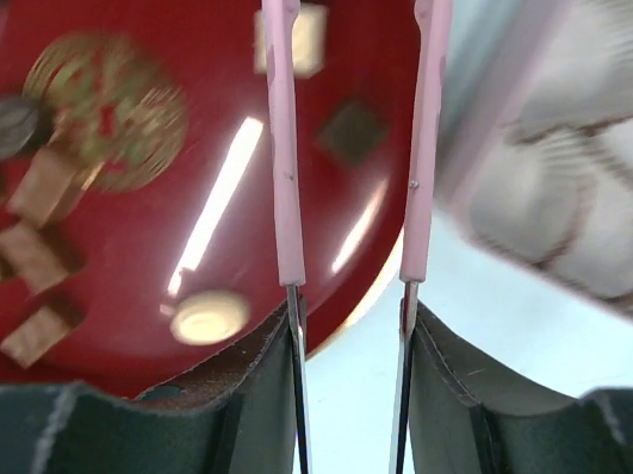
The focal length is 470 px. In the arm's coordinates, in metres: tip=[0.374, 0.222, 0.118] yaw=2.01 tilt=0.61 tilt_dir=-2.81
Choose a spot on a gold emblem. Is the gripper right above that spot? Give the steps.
Gold emblem: at (118, 107)
Where the gripper would land: (341, 230)
Gap right in the picture ≈ -0.102 m
Gap up in the picture ≈ 0.062 m
Picture right, in the arm's axes = (cos(yaw), sin(yaw)) = (cos(2.01), sin(2.01)) = (-0.425, 0.905)
Picture up, in the arm's axes = (-sin(yaw), cos(yaw)) = (-0.905, -0.425)
Move = gap right · picture right + gap up · picture up = -0.102 · (-0.425, 0.905) + 0.062 · (-0.905, -0.425) = (-0.013, -0.119) m
Goal = tip + move = (0.374, 0.222) + (-0.013, -0.119) = (0.361, 0.103) m
Length of the move = √((-0.013)² + (-0.119)²) = 0.120 m
Lined up (within 0.02 m)? 0.120 ≥ 0.02, so no
